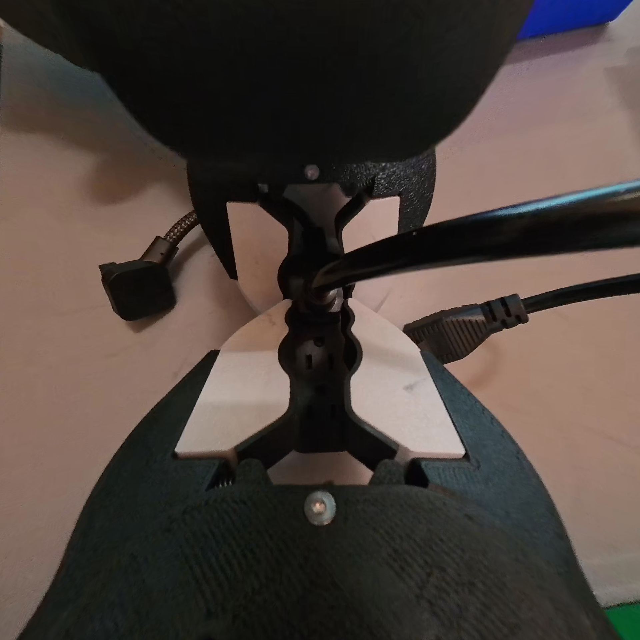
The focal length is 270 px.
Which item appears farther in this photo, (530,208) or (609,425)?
(609,425)

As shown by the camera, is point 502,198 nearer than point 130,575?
No

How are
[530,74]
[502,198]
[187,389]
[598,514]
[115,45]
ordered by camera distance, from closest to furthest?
[115,45] → [187,389] → [598,514] → [502,198] → [530,74]

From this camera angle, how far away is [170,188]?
0.676 ft

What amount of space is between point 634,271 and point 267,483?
0.289 meters

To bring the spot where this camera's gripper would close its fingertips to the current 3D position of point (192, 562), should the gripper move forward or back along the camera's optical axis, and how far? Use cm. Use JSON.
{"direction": "back", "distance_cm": 10.1}

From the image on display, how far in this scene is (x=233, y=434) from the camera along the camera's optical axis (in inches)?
2.63

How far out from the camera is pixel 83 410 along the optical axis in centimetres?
17.4

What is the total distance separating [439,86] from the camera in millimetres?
31

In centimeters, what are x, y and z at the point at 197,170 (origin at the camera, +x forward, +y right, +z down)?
(10.6, -4.8, -5.9)

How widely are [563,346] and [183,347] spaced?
26.1 centimetres

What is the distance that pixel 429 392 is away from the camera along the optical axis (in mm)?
78

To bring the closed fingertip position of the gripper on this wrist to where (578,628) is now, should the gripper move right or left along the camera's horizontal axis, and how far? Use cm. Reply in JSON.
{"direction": "right", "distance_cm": 3.7}

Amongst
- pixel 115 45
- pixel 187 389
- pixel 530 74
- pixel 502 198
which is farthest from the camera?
pixel 530 74

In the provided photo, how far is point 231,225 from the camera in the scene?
0.121 m

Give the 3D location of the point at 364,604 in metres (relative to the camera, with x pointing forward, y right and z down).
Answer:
(0.039, 0.006, 0.042)

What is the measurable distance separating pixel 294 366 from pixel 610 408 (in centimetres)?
21.1

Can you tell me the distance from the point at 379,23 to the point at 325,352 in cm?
13.7

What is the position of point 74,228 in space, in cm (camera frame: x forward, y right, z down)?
(19.9, -18.1, -6.8)

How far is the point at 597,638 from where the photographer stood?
0.128 feet

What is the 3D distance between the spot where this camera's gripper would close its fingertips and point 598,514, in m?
0.215

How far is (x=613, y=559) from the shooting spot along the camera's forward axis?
161mm

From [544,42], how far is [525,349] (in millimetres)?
276

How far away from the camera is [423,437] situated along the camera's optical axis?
66 mm

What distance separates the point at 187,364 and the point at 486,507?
17.7 cm

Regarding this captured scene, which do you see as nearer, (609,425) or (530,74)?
(609,425)

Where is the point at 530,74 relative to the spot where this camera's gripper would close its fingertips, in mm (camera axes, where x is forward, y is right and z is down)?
(86, 181, -202)
